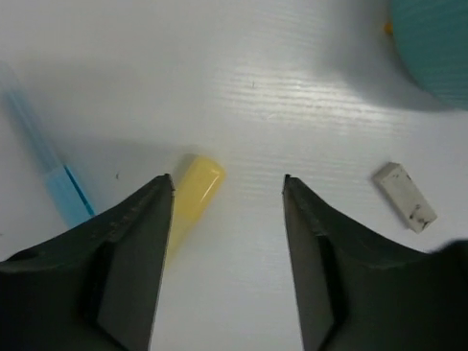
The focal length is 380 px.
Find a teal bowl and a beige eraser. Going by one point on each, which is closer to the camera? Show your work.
Teal bowl: pixel (441, 33), depth ≈ 20.9 cm
Beige eraser: pixel (405, 196), depth ≈ 27.9 cm
Comparison: 20.9 < 27.9
Answer: teal bowl
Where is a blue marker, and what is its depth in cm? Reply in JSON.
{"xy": [38, 147], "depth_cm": 23.5}
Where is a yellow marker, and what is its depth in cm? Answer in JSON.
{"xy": [194, 191], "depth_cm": 24.8}
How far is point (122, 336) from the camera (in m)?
0.088
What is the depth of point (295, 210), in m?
0.117
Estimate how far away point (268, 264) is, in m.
0.276
